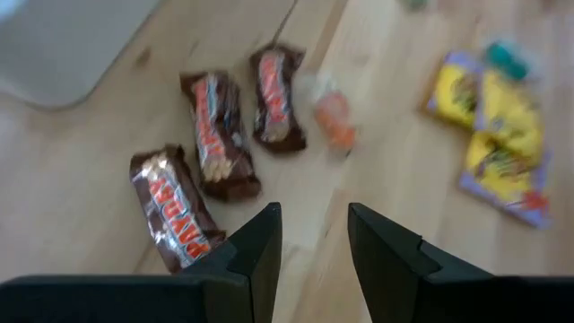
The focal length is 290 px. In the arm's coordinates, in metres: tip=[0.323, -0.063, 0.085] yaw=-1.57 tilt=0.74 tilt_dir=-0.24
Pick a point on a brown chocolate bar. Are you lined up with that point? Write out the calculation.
Brown chocolate bar: at (186, 233)
Spot straight below the gripper: (275, 241)
Error right in the image: about -0.055 m
Error up in the image: about 0.002 m
Image right, in the arm's axes = (cos(yaw), sin(yaw)) = (cos(-1.57), sin(-1.57)) = (0.001, -1.000)
Image up, in the arm's axes = (-sin(yaw), cos(yaw)) = (1.000, 0.001)
Move = error right * image right + error up * image up = -0.055 * (0.001, -1.000) + 0.002 * (1.000, 0.001) = (0.002, 0.055) m
Target = tip + move = (0.323, -0.063) + (0.002, 0.055) = (0.325, -0.008) m
Distance to move = sqrt(0.002^2 + 0.055^2) = 0.055 m
Lined up (within 0.02 m)? 0.055 >= 0.02, so no
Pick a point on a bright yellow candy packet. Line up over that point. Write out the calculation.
Bright yellow candy packet: at (499, 178)
Spot straight below the gripper: (275, 241)
Error right in the image: about 0.179 m
Error up in the image: about 0.050 m
Image right, in the arm's axes = (cos(yaw), sin(yaw)) = (cos(-1.57), sin(-1.57)) = (0.001, -1.000)
Image up, in the arm's axes = (-sin(yaw), cos(yaw)) = (1.000, 0.001)
Move = error right * image right + error up * image up = 0.179 * (0.001, -1.000) + 0.050 * (1.000, 0.001) = (0.050, -0.179) m
Target = tip + move = (0.323, -0.063) + (0.050, -0.179) = (0.373, -0.242) m
Distance to move = sqrt(0.050^2 + (-0.179)^2) = 0.186 m
Lined up already (within 0.02 m)? 0.186 >= 0.02, so no
